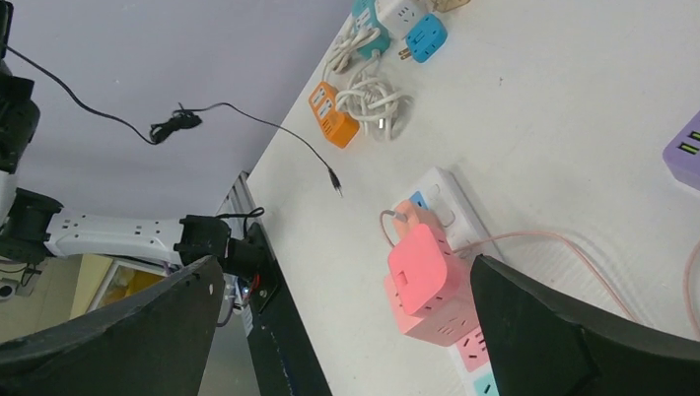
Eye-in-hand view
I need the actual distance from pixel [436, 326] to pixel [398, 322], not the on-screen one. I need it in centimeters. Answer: About 3 centimeters
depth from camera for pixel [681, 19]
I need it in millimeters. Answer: About 357 millimeters
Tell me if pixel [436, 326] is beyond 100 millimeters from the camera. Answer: Yes
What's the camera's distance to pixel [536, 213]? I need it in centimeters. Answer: About 39 centimeters
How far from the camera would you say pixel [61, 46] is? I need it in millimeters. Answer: About 759 millimeters
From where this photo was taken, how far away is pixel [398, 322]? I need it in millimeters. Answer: About 352 millimeters
